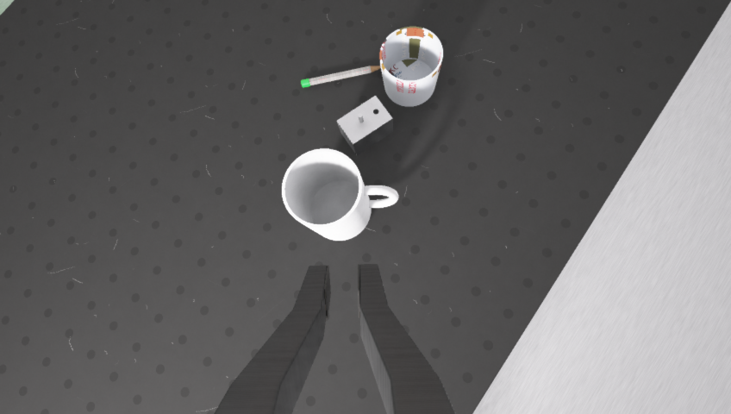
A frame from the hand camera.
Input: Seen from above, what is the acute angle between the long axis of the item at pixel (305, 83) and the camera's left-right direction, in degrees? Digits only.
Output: 10
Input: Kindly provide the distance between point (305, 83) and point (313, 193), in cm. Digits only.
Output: 16.5
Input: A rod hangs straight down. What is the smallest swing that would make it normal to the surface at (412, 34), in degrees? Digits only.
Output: 89
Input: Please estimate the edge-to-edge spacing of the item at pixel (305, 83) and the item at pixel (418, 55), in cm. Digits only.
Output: 0.8
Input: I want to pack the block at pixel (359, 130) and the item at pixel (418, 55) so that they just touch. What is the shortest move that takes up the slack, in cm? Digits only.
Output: 2.2
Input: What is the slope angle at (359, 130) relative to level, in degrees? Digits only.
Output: 0
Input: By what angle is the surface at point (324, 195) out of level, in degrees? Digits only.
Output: 0
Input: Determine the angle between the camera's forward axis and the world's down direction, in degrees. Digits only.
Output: 13
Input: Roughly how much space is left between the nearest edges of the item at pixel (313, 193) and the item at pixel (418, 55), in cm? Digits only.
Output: 12.4
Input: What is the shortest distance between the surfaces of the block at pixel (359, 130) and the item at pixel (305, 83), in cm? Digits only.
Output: 5.7
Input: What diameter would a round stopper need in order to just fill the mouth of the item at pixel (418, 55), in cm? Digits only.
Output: 7.3
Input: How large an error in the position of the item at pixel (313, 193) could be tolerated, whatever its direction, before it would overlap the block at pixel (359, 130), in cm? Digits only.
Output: 3.6
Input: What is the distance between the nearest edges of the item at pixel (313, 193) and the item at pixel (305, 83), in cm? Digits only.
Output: 14.5
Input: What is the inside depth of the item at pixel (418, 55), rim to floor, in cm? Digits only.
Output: 6.0
